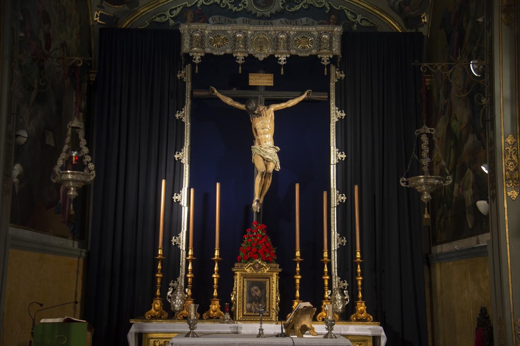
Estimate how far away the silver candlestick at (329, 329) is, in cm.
651.6
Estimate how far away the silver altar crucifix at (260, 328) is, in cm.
635.9
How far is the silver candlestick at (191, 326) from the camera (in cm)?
646.1
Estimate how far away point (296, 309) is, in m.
6.44
